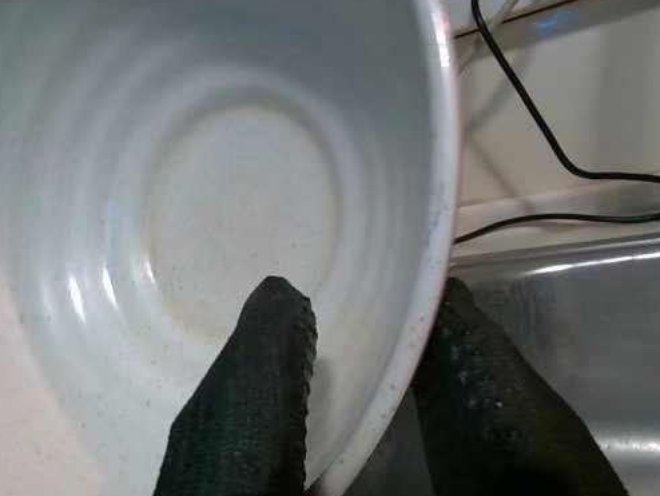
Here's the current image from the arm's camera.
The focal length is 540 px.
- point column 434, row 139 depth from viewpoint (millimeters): 75
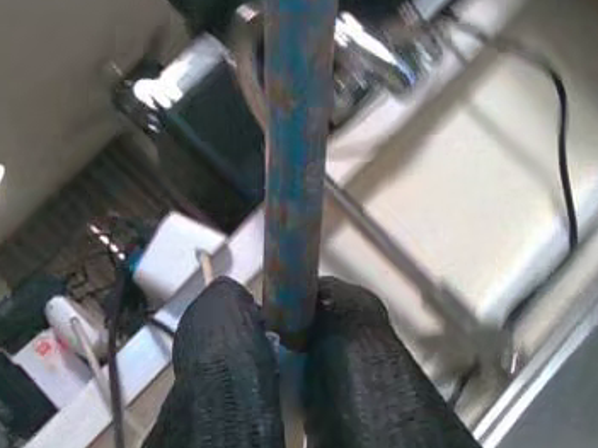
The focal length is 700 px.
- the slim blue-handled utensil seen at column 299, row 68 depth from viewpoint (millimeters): 77
